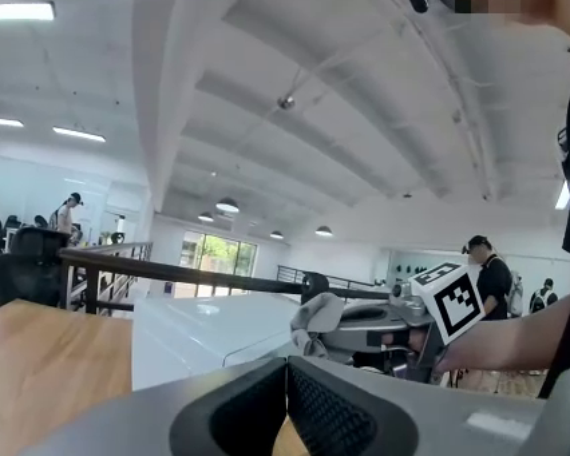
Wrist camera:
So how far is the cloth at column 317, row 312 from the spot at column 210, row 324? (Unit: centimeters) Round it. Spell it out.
twenty-two centimetres
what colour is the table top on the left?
it's a light wood brown.
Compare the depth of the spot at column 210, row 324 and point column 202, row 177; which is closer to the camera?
the spot at column 210, row 324
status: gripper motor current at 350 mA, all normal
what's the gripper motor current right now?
the gripper motor current is 350 mA.
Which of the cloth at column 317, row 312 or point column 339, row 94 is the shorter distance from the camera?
the cloth at column 317, row 312
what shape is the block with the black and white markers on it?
roughly a cube
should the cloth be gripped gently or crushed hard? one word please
gently
